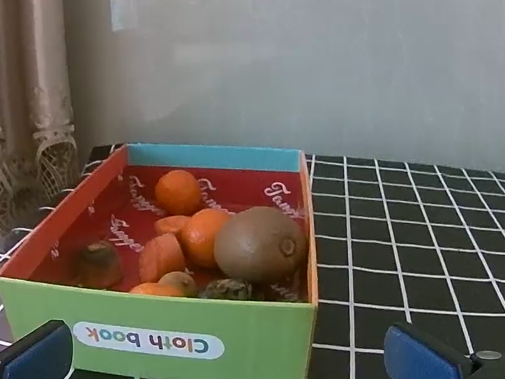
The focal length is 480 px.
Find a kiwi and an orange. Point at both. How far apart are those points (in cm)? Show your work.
Kiwi: pixel (260, 246), depth ~ 27.2 cm
Orange: pixel (179, 193), depth ~ 40.8 cm
Offset in the image plane ~ 7.1 cm
Depth offset = 40.8 - 27.2 = 13.6 cm
Total distance = sqrt(offset in the image plane**2 + depth offset**2) = sqrt(7.1**2 + 13.6**2) = 15.3 cm
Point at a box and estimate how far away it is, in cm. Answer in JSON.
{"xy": [239, 344], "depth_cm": 21.9}
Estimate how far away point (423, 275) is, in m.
0.342
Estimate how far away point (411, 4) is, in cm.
52.6
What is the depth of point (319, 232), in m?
0.406
